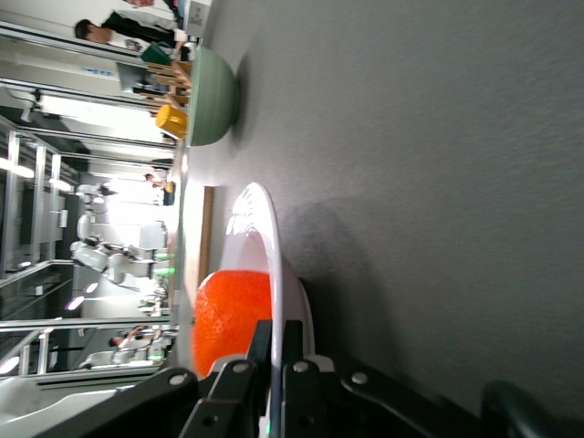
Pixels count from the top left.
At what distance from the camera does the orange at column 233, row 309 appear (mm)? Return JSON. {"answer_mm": 186}
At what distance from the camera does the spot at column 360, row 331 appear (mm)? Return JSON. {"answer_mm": 158}
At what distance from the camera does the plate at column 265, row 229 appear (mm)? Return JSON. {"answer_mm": 170}
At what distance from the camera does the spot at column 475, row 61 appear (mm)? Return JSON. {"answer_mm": 109}
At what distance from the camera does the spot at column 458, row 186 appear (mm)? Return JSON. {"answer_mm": 112}
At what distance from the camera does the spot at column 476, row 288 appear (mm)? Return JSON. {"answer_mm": 103}
